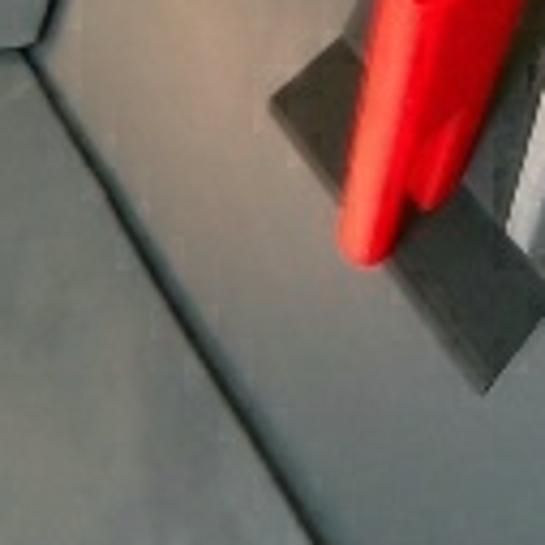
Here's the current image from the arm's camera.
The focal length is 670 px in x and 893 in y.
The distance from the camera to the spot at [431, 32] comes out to 0.158m.
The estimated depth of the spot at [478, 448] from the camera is 0.276m.
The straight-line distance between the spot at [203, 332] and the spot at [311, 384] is 0.069m.
